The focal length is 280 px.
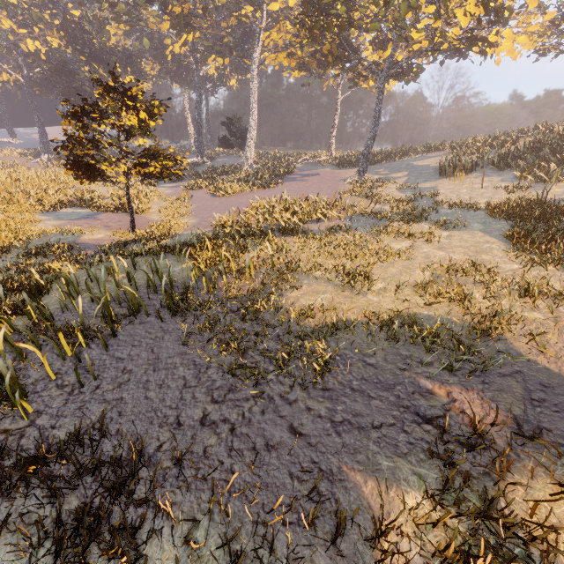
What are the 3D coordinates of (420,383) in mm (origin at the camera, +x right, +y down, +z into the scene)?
(2430, 1782, 4938)

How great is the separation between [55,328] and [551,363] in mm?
10669

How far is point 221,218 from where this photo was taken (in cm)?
1722

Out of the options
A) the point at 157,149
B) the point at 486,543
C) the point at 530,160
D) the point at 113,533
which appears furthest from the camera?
the point at 530,160

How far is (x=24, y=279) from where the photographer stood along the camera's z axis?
10164mm

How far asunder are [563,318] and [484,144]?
2767 centimetres

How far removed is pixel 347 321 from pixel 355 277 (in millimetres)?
2362

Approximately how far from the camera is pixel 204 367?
5.80m

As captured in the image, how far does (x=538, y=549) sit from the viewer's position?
9.62 feet

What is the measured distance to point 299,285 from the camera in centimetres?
859

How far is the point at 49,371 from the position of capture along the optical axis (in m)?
5.73

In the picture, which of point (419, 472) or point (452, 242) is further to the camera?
point (452, 242)

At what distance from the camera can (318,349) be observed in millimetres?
5992

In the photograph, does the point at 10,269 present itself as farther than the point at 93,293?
Yes

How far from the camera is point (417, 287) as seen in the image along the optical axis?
24.8ft

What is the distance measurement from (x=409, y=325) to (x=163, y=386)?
5323 millimetres

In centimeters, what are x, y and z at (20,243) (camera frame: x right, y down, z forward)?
(-1282, -188, 1384)

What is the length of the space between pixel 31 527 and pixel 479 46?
26639mm

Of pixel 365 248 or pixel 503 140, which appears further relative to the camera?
pixel 503 140

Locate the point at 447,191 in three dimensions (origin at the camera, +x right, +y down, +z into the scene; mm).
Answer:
(9695, -5300, 16547)

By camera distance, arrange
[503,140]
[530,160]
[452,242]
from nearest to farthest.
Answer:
[452,242] < [530,160] < [503,140]

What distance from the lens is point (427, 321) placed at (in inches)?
254

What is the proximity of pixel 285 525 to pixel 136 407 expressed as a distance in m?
3.21
